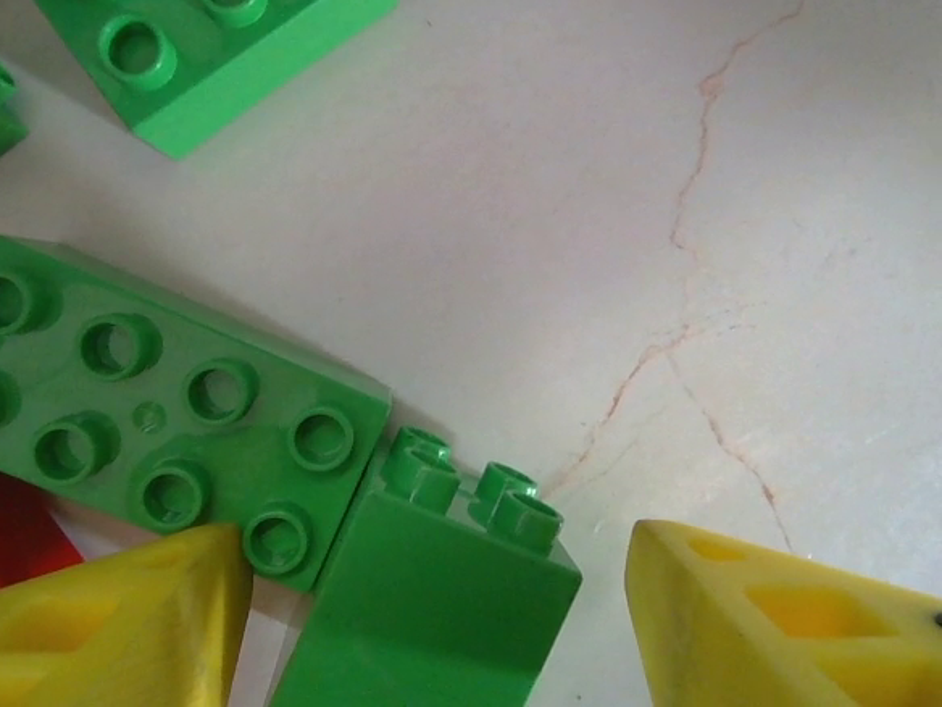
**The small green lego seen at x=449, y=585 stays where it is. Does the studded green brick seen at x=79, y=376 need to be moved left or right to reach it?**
right

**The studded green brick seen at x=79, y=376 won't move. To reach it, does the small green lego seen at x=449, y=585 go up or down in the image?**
up

